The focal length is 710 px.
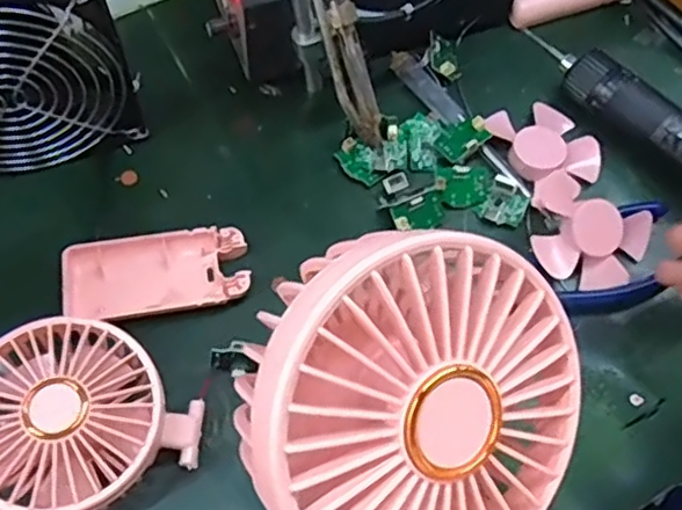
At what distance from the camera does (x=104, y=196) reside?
1.358 ft

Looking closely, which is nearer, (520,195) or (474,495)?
(474,495)

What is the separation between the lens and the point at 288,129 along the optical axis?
0.432 metres

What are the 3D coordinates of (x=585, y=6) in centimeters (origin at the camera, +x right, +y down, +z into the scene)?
(16.4, -16.8, 48.0)

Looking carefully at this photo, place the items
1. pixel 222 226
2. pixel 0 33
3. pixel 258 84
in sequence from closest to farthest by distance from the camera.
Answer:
pixel 0 33
pixel 222 226
pixel 258 84

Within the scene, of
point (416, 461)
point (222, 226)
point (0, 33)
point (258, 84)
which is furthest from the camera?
point (258, 84)

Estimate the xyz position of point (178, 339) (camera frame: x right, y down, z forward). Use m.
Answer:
(-0.087, 0.045, 0.382)

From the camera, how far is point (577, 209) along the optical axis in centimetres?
38.9

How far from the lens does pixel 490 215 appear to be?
41.1cm

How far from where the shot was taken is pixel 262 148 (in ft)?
1.401

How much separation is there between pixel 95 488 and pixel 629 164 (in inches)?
13.50

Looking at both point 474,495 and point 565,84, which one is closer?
point 474,495

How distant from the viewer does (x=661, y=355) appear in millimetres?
386

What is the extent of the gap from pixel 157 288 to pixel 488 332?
25.0 centimetres

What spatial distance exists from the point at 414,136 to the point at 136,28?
0.643 feet

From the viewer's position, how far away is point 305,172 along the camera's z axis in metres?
0.423

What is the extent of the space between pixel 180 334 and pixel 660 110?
0.992ft

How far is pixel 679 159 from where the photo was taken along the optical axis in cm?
41.1

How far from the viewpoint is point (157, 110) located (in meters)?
0.434

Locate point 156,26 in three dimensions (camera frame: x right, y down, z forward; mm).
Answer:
(-120, -148, 461)

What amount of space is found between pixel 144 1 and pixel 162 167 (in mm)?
128

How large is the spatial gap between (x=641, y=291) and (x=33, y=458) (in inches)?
12.24

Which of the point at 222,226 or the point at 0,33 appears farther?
the point at 222,226
